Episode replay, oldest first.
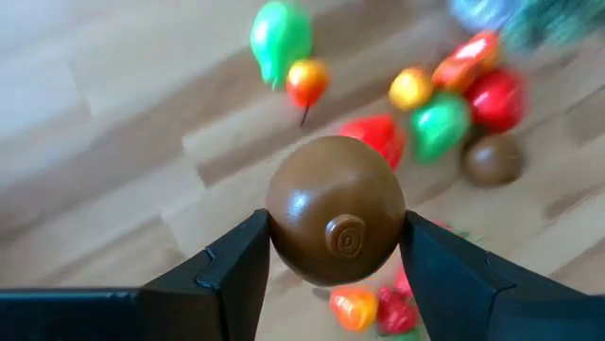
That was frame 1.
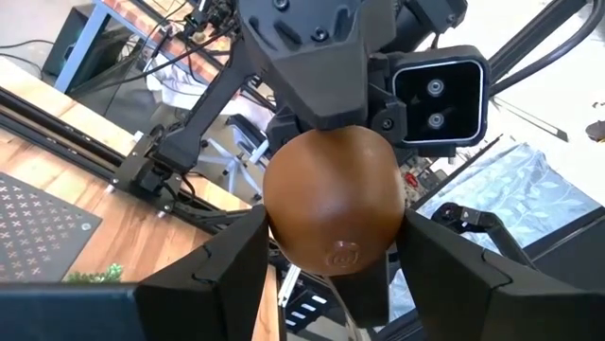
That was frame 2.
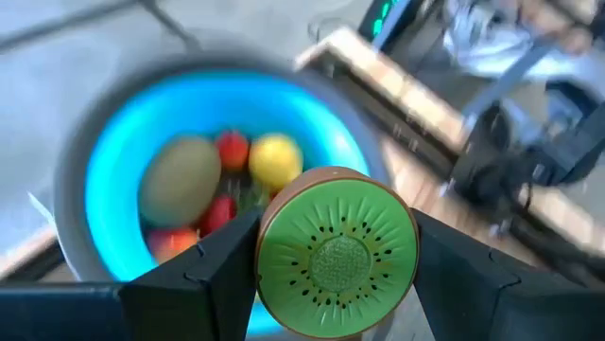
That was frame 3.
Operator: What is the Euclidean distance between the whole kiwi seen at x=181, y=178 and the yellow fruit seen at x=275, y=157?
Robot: 0.072 m
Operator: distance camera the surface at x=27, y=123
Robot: 1.203 m
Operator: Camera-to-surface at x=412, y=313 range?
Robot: 0.266 m
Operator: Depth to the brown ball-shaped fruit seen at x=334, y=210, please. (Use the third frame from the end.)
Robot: 0.090 m
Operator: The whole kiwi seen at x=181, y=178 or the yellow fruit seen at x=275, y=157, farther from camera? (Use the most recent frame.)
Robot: the yellow fruit
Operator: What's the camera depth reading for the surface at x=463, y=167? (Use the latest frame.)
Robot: 0.527 m
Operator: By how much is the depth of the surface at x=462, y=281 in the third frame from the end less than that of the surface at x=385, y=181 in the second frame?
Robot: 0.031 m
